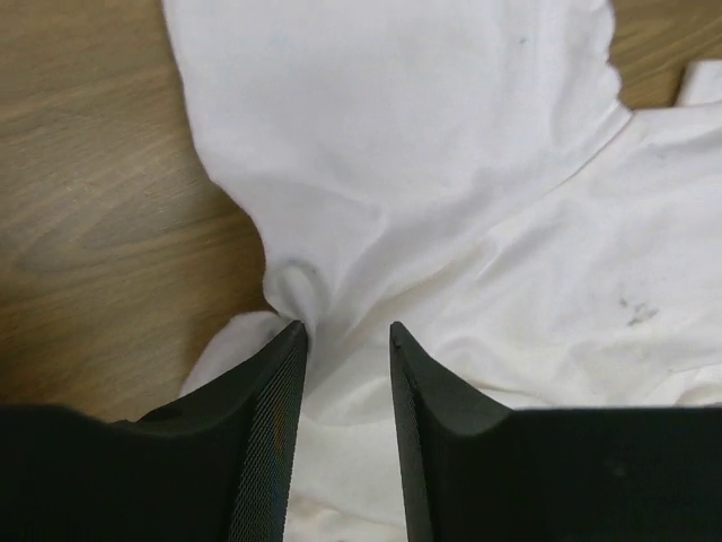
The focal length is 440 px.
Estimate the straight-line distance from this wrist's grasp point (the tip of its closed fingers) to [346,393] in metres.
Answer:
0.053

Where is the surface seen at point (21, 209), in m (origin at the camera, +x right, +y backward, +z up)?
(-0.122, -0.156, 0.024)

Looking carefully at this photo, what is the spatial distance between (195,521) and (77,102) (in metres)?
0.152

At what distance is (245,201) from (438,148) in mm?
83

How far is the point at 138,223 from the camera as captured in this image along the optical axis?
0.168 metres

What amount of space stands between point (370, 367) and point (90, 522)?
0.508ft

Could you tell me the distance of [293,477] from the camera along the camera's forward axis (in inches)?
7.48

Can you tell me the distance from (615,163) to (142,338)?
229 mm

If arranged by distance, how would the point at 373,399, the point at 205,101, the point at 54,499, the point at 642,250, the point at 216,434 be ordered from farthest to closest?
the point at 642,250, the point at 373,399, the point at 205,101, the point at 216,434, the point at 54,499

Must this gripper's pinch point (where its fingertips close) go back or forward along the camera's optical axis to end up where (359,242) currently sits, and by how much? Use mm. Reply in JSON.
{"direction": "forward", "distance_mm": 34}

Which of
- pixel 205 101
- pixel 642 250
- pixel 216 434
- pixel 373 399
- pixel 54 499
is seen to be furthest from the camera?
pixel 642 250

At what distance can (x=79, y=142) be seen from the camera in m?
0.156

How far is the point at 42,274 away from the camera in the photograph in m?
0.163

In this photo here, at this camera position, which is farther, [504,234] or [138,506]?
[504,234]

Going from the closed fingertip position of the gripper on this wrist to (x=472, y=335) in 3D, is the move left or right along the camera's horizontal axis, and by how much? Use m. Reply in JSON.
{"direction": "right", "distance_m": 0.057}

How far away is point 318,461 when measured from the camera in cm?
19.5

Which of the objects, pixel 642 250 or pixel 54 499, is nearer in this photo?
pixel 54 499

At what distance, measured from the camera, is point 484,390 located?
218 millimetres

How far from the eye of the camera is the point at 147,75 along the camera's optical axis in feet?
0.513

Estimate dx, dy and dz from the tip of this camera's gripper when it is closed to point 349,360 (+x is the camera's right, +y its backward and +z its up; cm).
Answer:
(0.0, -4.1, -1.8)

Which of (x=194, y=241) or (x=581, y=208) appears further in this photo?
(x=581, y=208)

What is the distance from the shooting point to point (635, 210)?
0.221 metres

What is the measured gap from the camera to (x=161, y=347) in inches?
7.16

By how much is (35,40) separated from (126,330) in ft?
0.346

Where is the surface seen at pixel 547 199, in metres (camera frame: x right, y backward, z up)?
(0.086, -0.206, 0.036)

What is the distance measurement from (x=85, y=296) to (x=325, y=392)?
0.337ft

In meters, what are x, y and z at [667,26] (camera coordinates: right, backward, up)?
(0.146, -0.210, 0.120)
